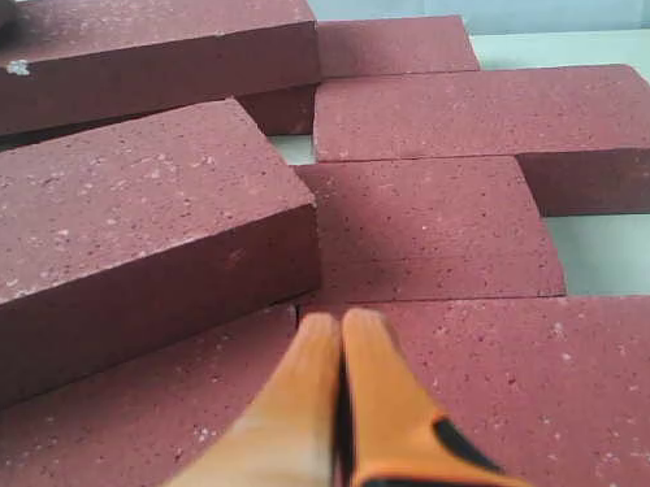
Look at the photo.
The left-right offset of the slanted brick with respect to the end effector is 0.095 meters left.
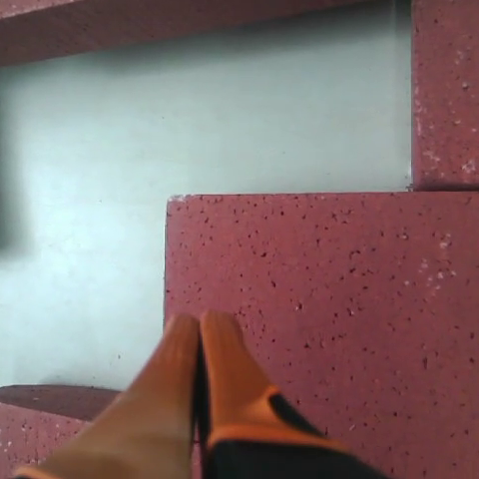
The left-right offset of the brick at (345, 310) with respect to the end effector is 0.062 meters right.
